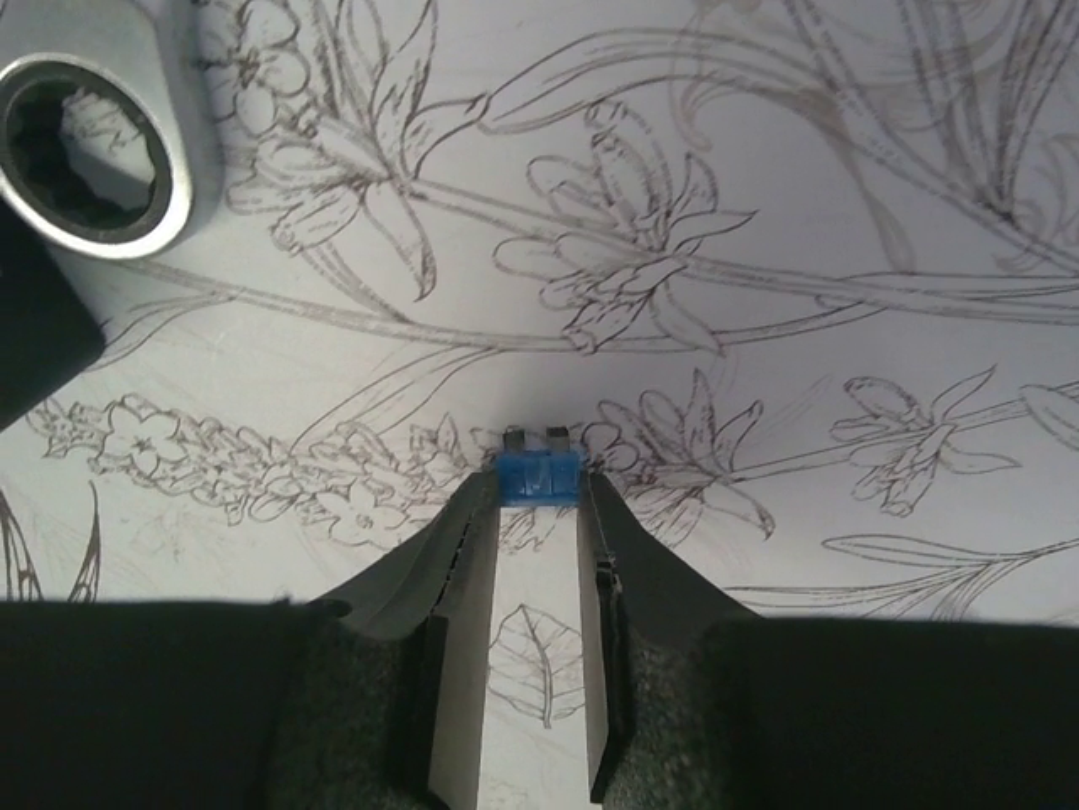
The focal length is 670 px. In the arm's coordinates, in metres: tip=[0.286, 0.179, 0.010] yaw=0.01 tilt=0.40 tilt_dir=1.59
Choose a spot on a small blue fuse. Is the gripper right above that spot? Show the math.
Small blue fuse: at (533, 476)
Going straight down, the gripper lands at: (519, 489)
Gap right in the image ≈ 0.003 m
Gap up in the image ≈ 0.004 m
Image right, in the arm's axes = (cos(yaw), sin(yaw)) = (cos(0.01), sin(0.01)) = (1.000, 0.010)
Image up, in the arm's axes = (-sin(yaw), cos(yaw)) = (-0.010, 1.000)
Move = gap right × image right + gap up × image up = 0.003 × (1.000, 0.010) + 0.004 × (-0.010, 1.000) = (0.003, 0.004) m
New position = tip + move = (0.286, 0.179) + (0.003, 0.004) = (0.289, 0.183) m
Length of the move = √(0.003² + 0.004²) = 0.005 m
Lined up (within 0.02 m)? 0.005 < 0.02, so yes
